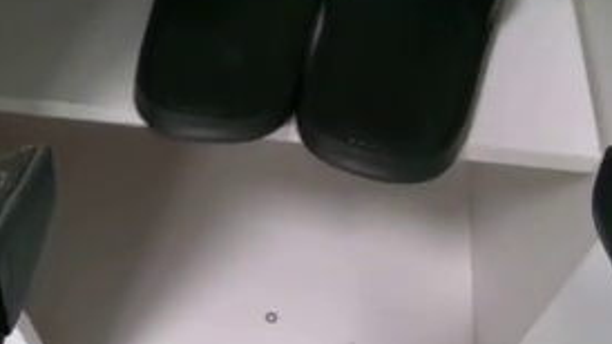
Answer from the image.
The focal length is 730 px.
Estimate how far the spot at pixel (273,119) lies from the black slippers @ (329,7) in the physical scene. It's about 6.4 centimetres.
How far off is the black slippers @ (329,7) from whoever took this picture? Somewhere near 34.3 centimetres.
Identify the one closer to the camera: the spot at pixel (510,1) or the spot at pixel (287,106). The spot at pixel (287,106) is closer.
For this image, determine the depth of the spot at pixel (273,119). Maybe 31.7 centimetres.
